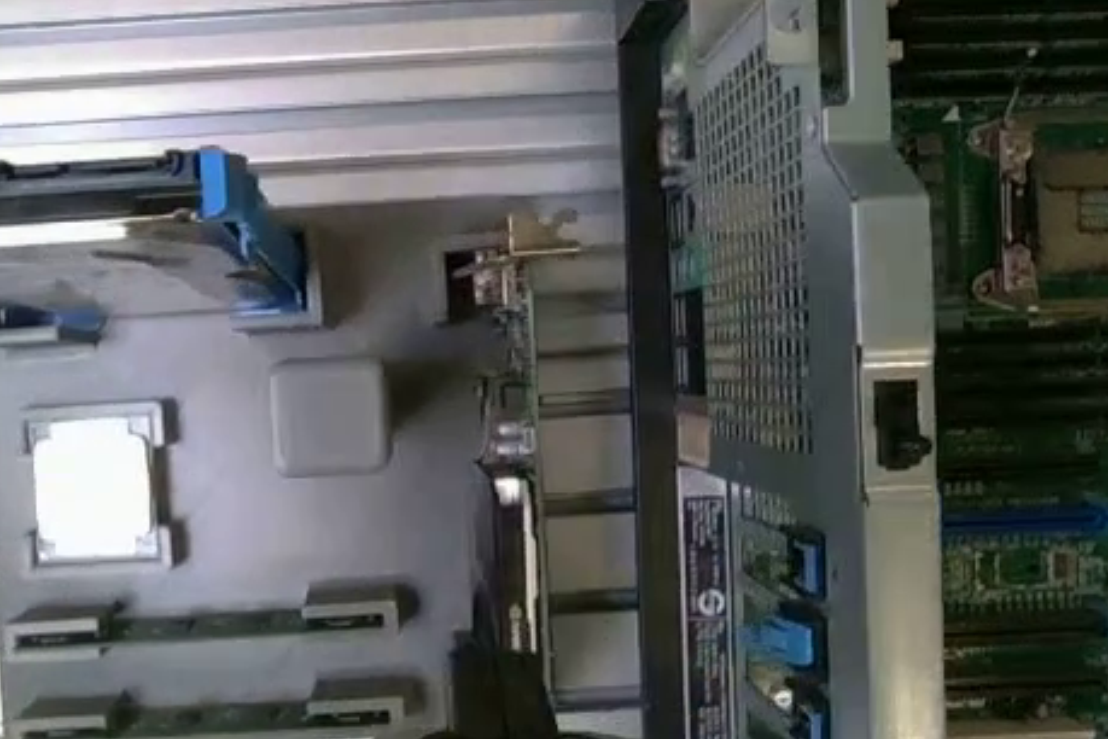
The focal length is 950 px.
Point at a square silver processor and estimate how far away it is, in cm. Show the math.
Pixel: (92, 450)
Edges: (94, 407), (103, 562)
Size in pixels = √((103 − 94)² + (562 − 407)²) = 155 px
Actual size ≈ 5.9 cm
Depth = focal length × actual size ÷ size in pixels = 950 × 5.9 ÷ 155 = 36.2 cm
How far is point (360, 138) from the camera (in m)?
0.379
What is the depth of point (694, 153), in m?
0.324
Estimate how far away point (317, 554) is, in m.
0.370
